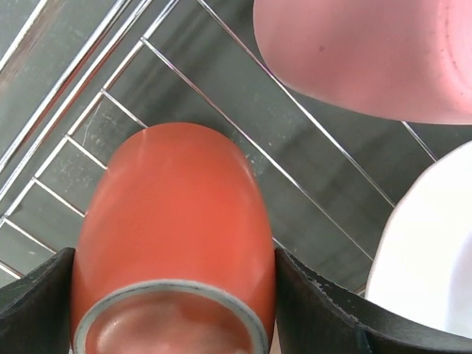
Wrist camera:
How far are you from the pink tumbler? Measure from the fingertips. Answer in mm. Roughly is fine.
99 mm
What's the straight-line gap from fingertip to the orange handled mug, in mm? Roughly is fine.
51 mm
